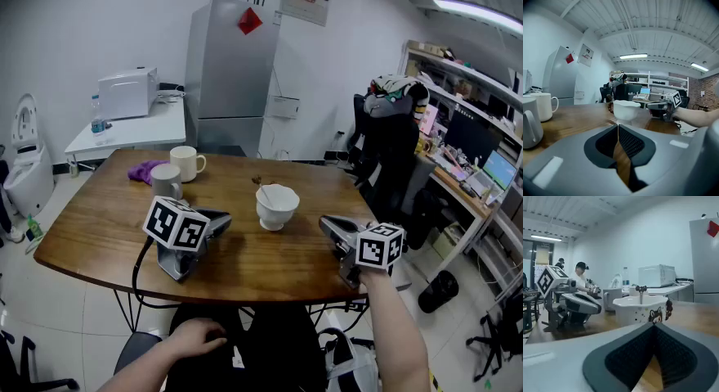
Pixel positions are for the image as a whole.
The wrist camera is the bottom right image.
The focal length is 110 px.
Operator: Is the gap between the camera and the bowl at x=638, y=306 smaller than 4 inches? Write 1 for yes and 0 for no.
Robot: 0
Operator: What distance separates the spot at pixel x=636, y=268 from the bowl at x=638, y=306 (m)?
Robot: Estimated: 2.282 meters.
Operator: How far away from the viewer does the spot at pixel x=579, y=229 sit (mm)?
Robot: The depth is 3946 millimeters.
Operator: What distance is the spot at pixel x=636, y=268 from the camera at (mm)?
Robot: Roughly 2358 millimeters.
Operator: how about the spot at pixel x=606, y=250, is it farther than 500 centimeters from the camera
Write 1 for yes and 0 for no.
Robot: 0
